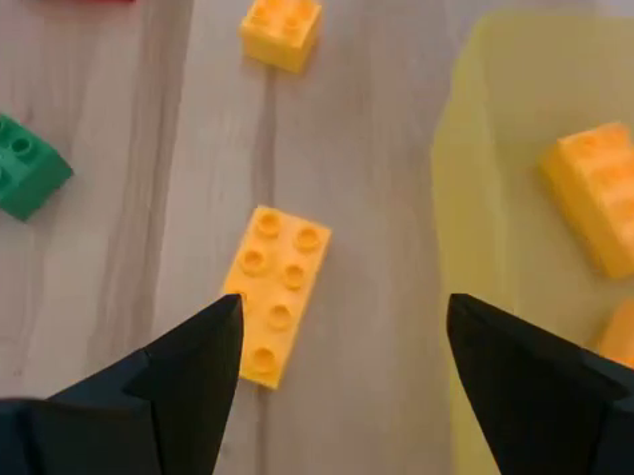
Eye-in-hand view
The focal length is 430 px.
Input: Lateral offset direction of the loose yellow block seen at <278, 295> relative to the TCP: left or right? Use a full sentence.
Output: From the hand's current position, the loose yellow block seen at <278, 295> is to the left.
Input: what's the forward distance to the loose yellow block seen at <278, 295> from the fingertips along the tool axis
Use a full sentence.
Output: Measured along the approach axis, the fingertips are short of the loose yellow block seen at <278, 295> by 42 millimetres.
